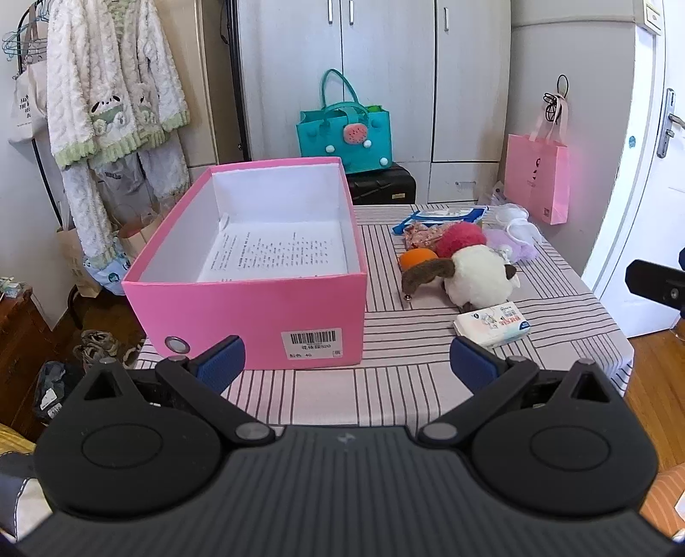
> Depth estimate for the point at [181, 247], please. A rough figure will do.
34 centimetres
> i need the depth for the point at [495, 157]
A rough figure will do.
124 centimetres
> Guess how far the point at [550, 199] is from the lens. A rough figure will do.
85 centimetres
> Report the depth value at the point at [428, 350]. A rough figure will do.
30 centimetres
> How far away from the viewer does the point at [180, 115] sit? A rough figure will do.
93 centimetres
> Compute the depth of the point at [602, 269] in camera coordinates. A rough figure will do.
78 centimetres
